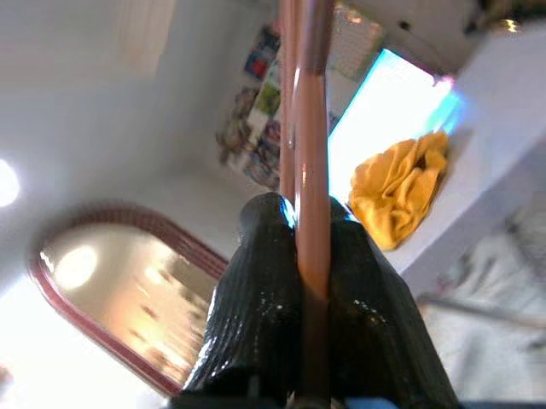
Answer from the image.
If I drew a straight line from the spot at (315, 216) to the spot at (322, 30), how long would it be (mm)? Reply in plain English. The estimated distance from the spot at (322, 30) to the spot at (315, 216) is 36 mm.
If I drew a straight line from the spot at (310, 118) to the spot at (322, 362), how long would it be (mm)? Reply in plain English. The estimated distance from the spot at (322, 362) to the spot at (310, 118) is 46 mm.
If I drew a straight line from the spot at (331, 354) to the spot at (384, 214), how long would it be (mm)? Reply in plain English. The estimated distance from the spot at (384, 214) to the spot at (331, 354) is 546 mm.
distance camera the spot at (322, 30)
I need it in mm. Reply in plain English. The depth of the spot at (322, 30) is 67 mm.
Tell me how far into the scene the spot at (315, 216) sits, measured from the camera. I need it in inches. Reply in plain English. The spot at (315, 216) lies at roughly 2.6 in from the camera.
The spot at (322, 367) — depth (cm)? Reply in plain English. The z-distance from the camera to the spot at (322, 367) is 6.1 cm.
